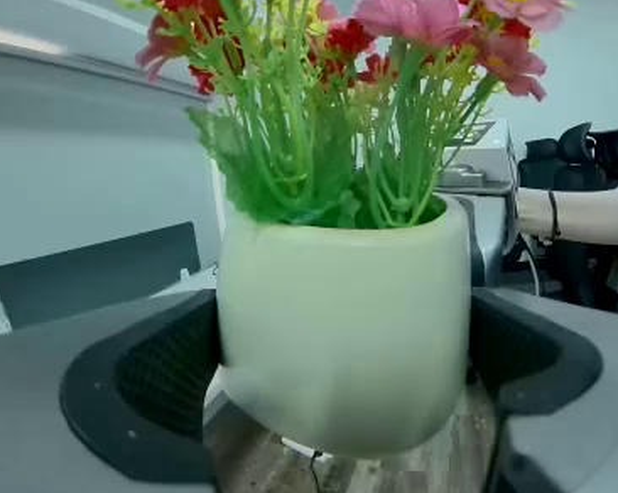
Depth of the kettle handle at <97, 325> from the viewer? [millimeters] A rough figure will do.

Not in this picture

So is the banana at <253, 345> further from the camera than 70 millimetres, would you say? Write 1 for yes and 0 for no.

Not in the image

What is the distance between the camera and the pale green pot at <341, 323>? [millimeters] A rough figure will do.

About 53 millimetres

